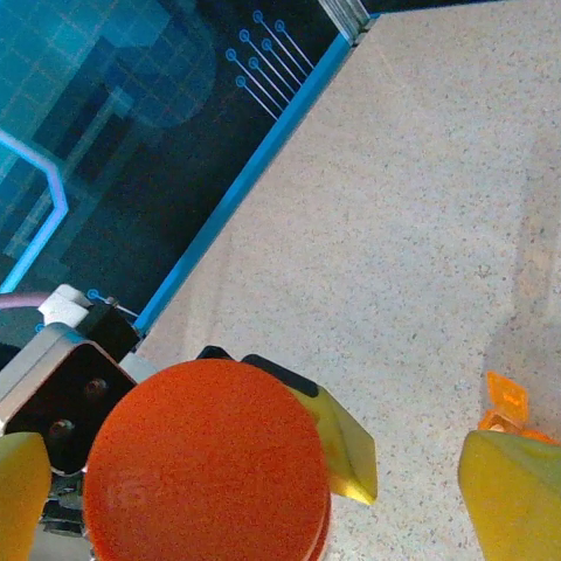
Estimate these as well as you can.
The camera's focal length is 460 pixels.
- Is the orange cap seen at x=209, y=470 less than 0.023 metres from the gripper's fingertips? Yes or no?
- yes
